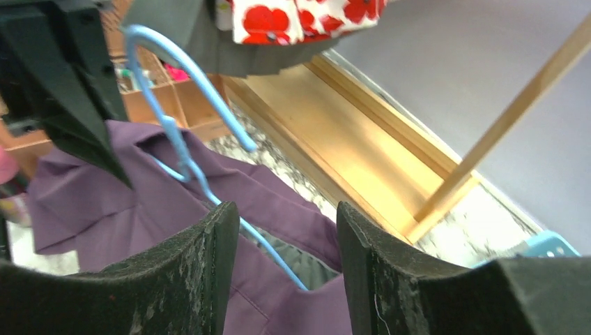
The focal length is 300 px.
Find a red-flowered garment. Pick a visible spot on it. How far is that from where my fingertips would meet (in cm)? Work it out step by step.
Where the fingertips would meet: pixel (286, 207), depth: about 14.9 cm
Red-flowered garment: pixel (284, 22), depth: about 32.7 cm
Ahead = object depth - fingertip depth = 32.7 - 14.9 = 17.8 cm
Right of the fingertips: about -0.9 cm
Down from the fingertips: about -17.8 cm
Distance = sqrt(ahead^2 + right^2 + down^2) = sqrt(17.8^2 + (-0.9)^2 + (-17.8)^2) = 25.2 cm
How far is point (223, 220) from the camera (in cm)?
11.8
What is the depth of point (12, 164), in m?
0.336
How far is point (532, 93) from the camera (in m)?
0.306
